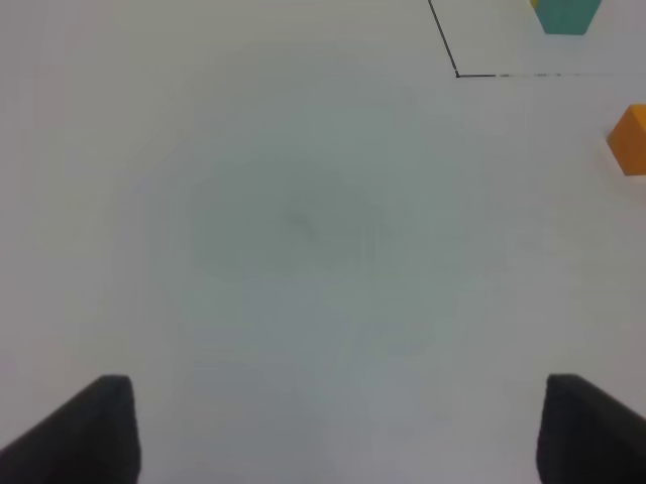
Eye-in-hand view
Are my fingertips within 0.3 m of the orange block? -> No
